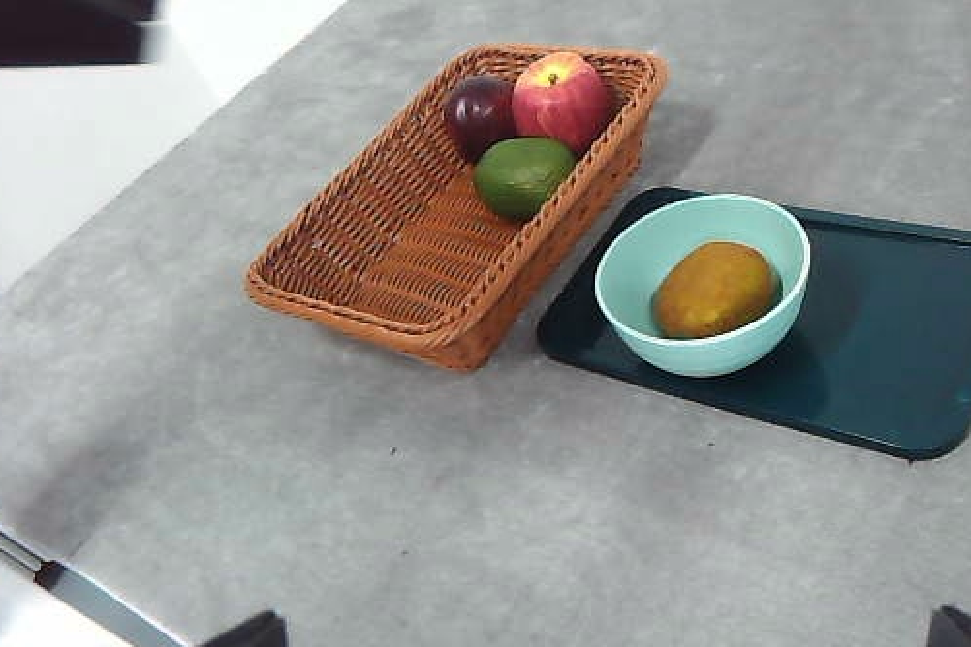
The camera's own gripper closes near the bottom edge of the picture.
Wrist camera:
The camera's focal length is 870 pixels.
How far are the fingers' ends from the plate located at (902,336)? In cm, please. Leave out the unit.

40.8

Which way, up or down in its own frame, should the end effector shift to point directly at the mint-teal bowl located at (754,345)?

down

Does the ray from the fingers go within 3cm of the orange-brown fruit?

no

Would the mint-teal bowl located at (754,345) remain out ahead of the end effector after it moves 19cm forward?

yes

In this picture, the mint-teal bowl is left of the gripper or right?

right

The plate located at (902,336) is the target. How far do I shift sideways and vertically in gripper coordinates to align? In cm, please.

16.5 to the right, then 5.7 down

